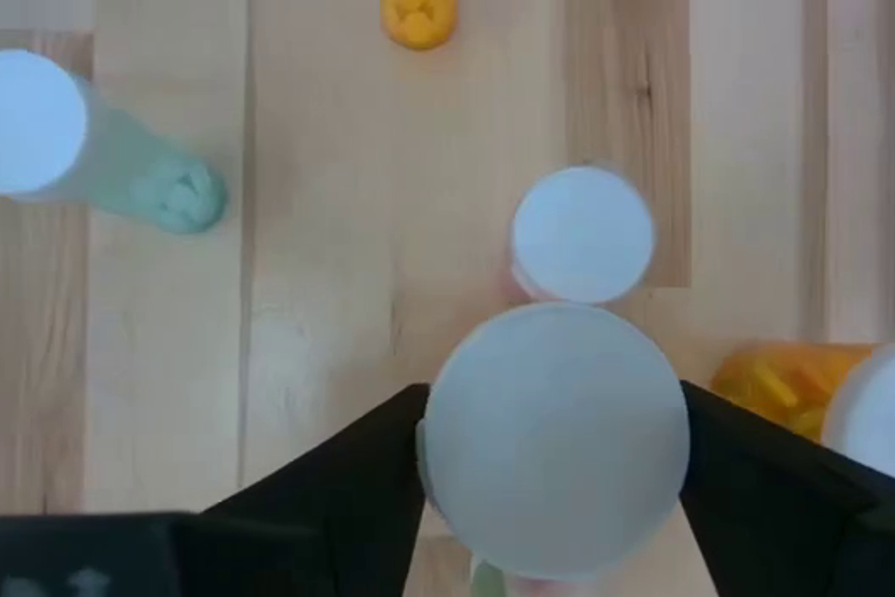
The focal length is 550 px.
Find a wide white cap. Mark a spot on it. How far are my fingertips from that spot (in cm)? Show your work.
Where the fingertips would meet: pixel (544, 406), depth ≈ 11.0 cm
Wide white cap: pixel (16, 99), depth ≈ 9.7 cm
Forward = object depth - fingertip depth = 9.7 - 11.0 = -1.3 cm
Right of the fingertips ≈ -9.5 cm
Down from the fingertips ≈ -5.7 cm
Distance = √(forward² + right² + down²) = √((-1.3)² + (-9.5)² + (-5.7)²) = 11.2 cm
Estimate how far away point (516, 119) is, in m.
0.165
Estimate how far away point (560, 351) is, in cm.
8.9
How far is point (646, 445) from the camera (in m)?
0.089
